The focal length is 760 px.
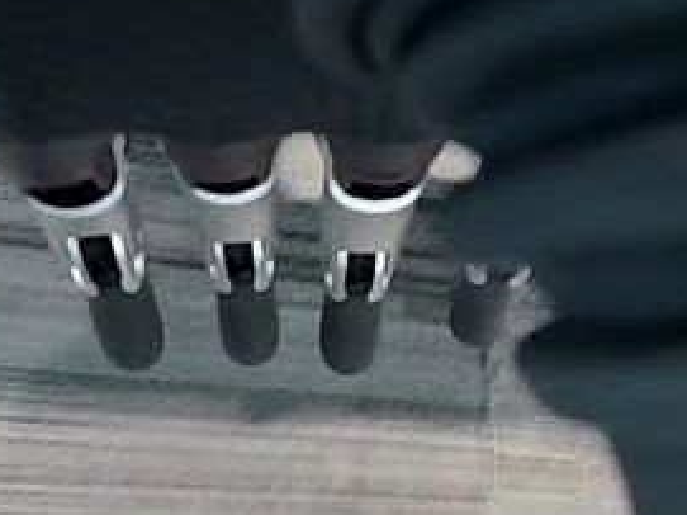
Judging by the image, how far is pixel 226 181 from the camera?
0.137 m

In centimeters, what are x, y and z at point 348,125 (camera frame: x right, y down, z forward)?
(0.0, -1.5, 9.4)

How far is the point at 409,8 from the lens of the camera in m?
0.069

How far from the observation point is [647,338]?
6.4 cm

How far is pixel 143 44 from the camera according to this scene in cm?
8.0

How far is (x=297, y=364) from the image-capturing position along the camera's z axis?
1.697ft

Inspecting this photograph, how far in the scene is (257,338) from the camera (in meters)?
0.179

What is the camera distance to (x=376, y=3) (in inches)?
2.76

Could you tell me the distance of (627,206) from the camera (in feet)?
0.206

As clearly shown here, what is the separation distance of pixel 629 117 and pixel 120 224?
9.9 centimetres

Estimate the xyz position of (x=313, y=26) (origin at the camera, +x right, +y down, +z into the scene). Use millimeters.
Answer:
(-3, -20, 74)

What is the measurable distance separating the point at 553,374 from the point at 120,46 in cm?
5.3

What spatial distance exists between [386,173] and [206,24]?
6.0 cm

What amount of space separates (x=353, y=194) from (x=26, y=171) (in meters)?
0.056

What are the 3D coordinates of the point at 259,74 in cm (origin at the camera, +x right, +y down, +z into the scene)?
(-0.9, -1.8, 8.4)

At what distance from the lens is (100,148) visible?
0.381 feet
